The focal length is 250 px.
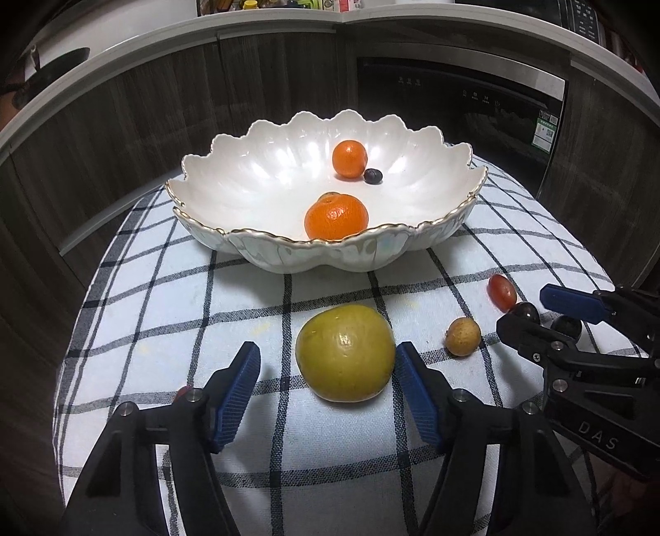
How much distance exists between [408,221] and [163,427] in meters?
0.224

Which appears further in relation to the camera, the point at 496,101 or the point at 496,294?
the point at 496,101

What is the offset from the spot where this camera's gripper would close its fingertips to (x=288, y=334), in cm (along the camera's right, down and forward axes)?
(-2.4, -0.1, 2.5)

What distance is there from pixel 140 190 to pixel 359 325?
0.669 meters

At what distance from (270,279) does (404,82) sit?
66.2 centimetres

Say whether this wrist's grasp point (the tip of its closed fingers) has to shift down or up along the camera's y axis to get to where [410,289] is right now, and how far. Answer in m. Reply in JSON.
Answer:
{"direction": "up", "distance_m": 0.029}

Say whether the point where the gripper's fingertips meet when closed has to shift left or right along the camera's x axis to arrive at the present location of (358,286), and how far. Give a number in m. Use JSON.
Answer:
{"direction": "right", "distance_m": 0.022}

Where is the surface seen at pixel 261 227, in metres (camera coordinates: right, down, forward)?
(-0.059, -0.048, 0.219)

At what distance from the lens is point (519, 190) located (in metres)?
0.273

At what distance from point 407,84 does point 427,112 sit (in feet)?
0.322

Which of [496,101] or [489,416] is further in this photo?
[496,101]

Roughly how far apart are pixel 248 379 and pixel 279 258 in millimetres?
64

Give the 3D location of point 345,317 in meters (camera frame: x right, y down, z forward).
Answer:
(0.008, 0.016, 0.108)

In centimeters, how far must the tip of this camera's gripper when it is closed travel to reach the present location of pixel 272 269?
5.5

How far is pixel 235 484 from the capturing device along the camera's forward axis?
91mm

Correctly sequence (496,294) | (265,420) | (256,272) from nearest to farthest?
(265,420) → (496,294) → (256,272)

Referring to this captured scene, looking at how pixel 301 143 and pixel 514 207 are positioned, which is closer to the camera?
pixel 514 207

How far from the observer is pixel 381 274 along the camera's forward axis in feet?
0.608

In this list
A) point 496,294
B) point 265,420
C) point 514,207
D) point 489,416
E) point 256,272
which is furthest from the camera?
point 514,207

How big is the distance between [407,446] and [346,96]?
89.3 centimetres

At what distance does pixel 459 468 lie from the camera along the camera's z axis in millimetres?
45

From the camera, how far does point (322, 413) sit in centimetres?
12.0

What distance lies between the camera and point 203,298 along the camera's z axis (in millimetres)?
175

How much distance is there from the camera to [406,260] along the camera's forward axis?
0.637ft

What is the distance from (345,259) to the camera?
5.29 inches

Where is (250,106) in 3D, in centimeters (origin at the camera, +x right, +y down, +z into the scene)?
(-20.5, -46.4, 53.8)

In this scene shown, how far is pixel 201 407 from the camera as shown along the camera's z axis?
0.067m
